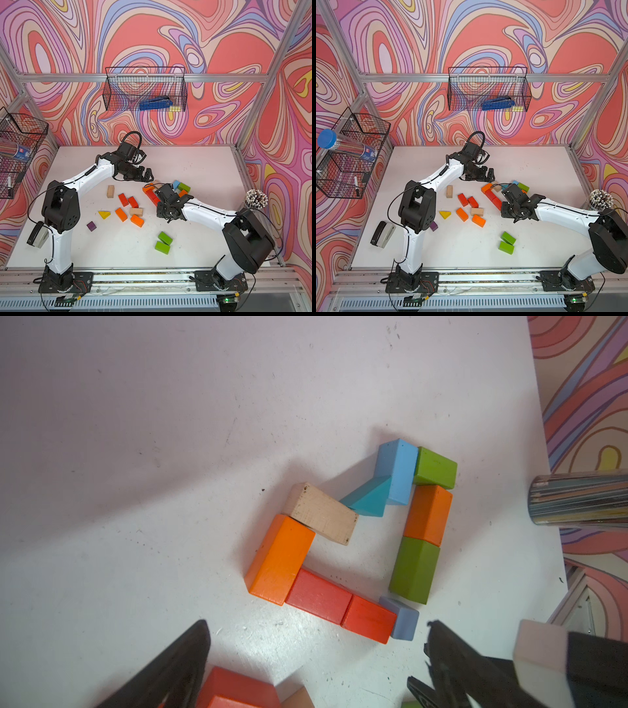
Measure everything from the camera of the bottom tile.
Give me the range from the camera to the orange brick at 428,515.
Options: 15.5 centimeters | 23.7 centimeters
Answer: 23.7 centimeters
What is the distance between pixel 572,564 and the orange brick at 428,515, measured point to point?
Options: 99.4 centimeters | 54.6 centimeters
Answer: 54.6 centimeters
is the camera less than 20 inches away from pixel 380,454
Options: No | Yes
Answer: Yes
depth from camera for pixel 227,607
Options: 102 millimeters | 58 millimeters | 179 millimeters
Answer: 179 millimeters
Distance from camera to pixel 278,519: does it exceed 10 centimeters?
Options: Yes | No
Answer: Yes
